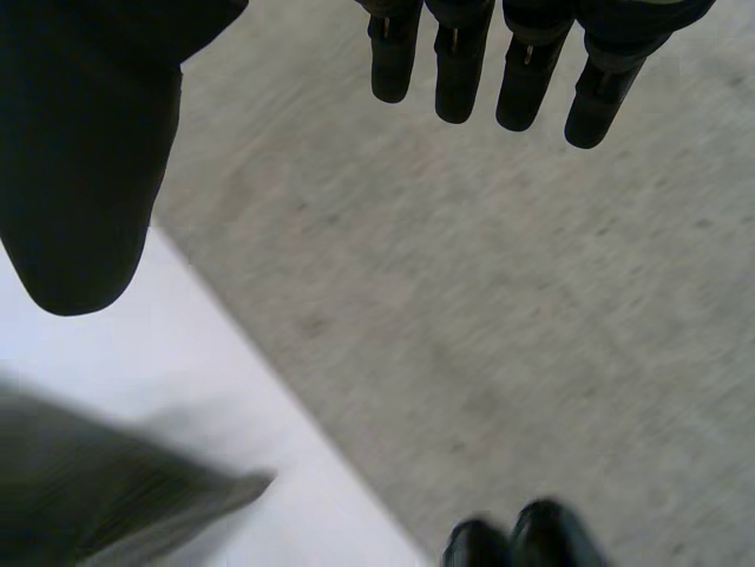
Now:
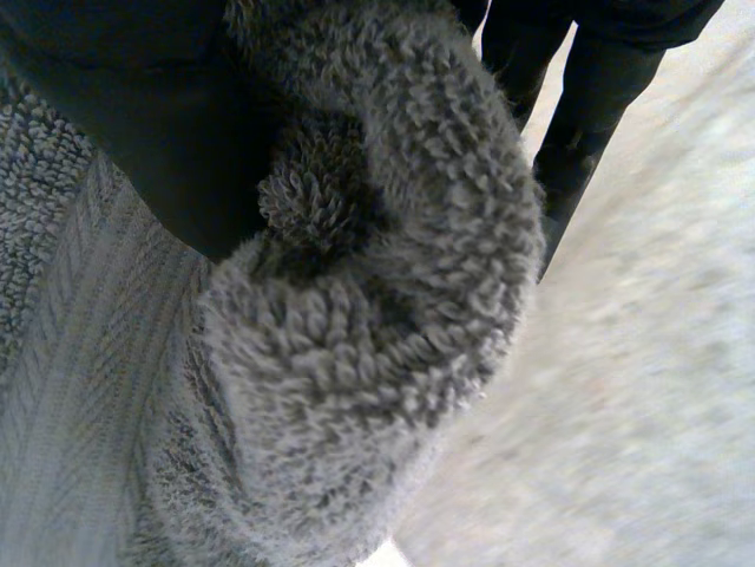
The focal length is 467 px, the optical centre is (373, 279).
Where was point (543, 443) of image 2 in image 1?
[364, 208]
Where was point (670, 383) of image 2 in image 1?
[487, 149]
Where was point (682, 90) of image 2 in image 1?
out of view
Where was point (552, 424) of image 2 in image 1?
[374, 190]
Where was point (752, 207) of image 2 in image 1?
out of view
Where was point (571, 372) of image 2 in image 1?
[398, 140]
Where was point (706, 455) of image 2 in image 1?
[506, 215]
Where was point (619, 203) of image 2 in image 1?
out of view
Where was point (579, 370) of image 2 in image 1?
[406, 137]
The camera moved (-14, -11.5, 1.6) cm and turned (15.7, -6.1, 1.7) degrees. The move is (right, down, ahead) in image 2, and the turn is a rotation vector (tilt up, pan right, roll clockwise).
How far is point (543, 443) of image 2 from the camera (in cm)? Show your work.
Match in image 1: (364, 208)
Lens distortion: small
Without the rotation = (364, 208) rotated by (-15.7, 6.1, -1.7) degrees = (414, 336)
Shift in x = 414 - 543 = -129 px
Pixels from centre = 414 - 373 = 41 px
Depth = (focal length * move right - pixels from centre * move ahead) / shift = (467 * (-14) - 41 * 1.6) / (-129) = (-6538 - 65.6) / (-129) = -6603.6 / (-129) = 51.2 cm
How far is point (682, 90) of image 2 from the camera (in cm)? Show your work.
Match in image 1: out of view, so can't triangulate
Depth by eye ≈ 57.3 cm
